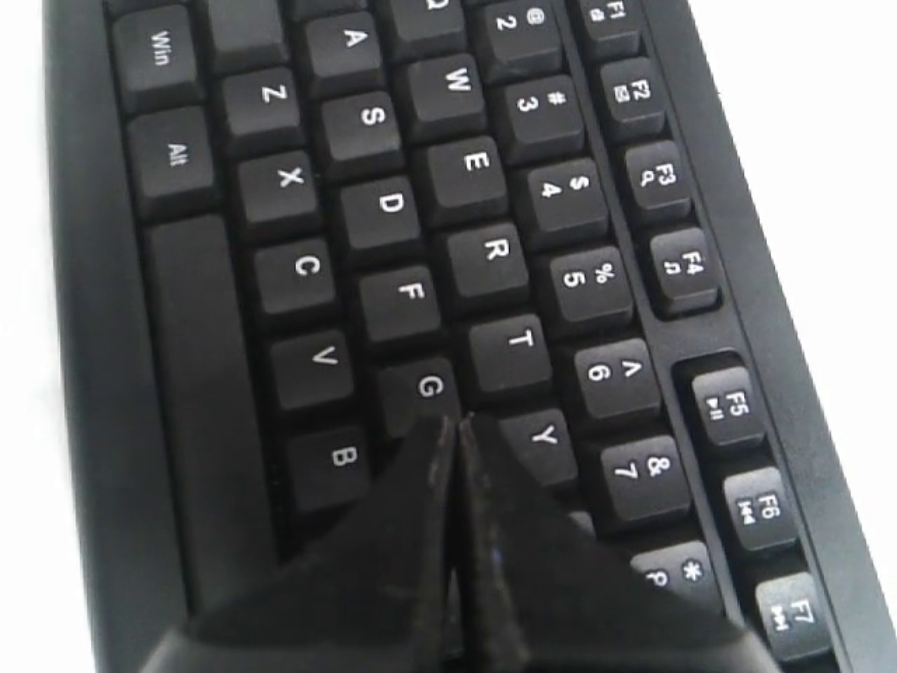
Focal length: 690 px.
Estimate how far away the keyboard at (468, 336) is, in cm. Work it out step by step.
True size ≈ 14.5 cm
Edge pixels: (62, 336), (795, 336)
Size in pixels = 795 - 62 = 733 px
Depth = focal length × true size / size in pixels = 690 × 14.5 / 733 = 13.6 cm
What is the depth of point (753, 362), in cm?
13.5
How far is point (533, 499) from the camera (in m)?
0.087
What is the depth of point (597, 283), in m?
0.135
